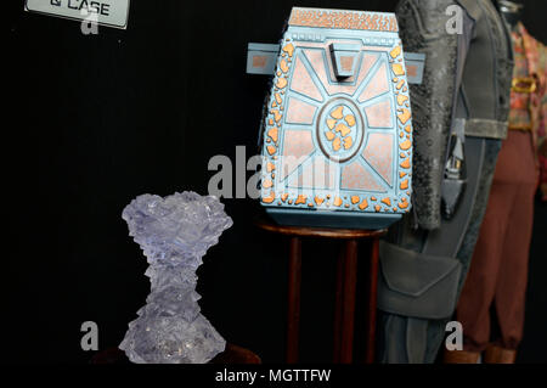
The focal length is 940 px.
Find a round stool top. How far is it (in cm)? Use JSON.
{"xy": [319, 231], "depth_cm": 226.5}
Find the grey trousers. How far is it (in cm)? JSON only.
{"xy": [430, 268], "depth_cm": 258.9}
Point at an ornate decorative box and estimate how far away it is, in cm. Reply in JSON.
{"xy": [338, 122], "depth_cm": 223.7}
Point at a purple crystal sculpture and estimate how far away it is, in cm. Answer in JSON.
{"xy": [174, 277], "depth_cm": 200.2}
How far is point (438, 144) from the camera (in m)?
2.469
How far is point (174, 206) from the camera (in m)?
1.964
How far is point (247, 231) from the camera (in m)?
2.787
